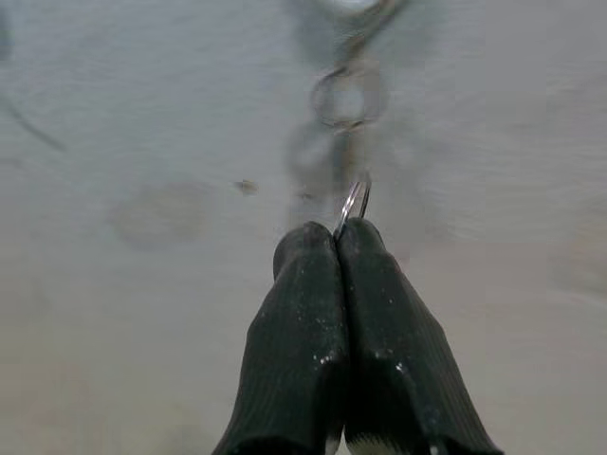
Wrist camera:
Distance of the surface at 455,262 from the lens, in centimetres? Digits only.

19.3

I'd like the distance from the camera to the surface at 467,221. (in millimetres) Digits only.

182

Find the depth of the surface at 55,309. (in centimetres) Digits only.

30.1

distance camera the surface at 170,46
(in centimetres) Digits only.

18.1

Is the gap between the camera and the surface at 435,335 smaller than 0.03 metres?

no

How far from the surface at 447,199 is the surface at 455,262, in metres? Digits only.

0.035

